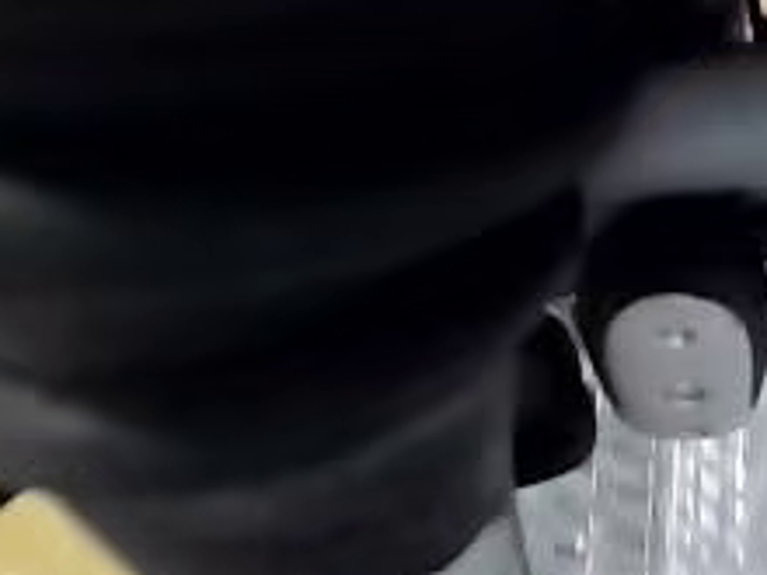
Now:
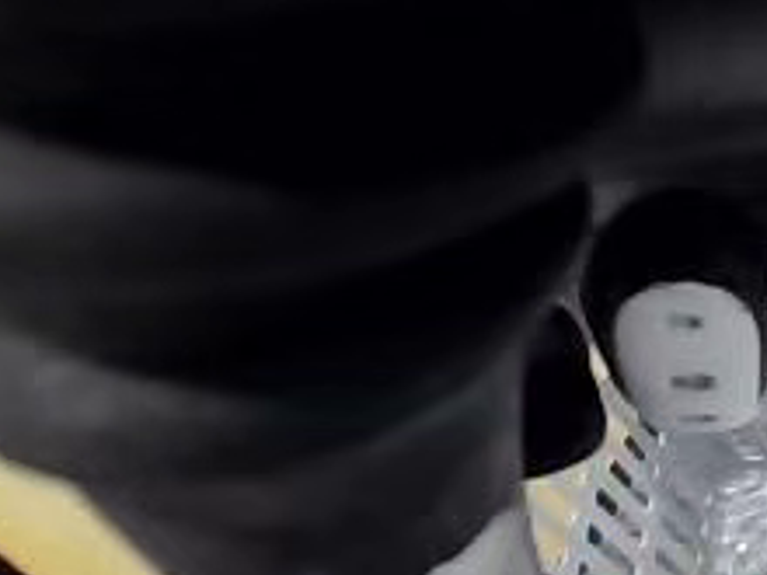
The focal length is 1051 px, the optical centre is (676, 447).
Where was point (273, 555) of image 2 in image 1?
on the gripper
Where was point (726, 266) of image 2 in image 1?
on the gripper
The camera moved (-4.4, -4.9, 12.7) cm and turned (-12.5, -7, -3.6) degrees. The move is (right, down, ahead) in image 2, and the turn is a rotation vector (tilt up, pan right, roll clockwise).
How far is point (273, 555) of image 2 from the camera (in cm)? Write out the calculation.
Match in image 1: it moves with the camera, so can't triangulate
Estimated depth: about 7.2 cm
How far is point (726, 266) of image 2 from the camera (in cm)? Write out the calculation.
Match in image 1: it moves with the camera, so can't triangulate
Estimated depth: about 8.7 cm
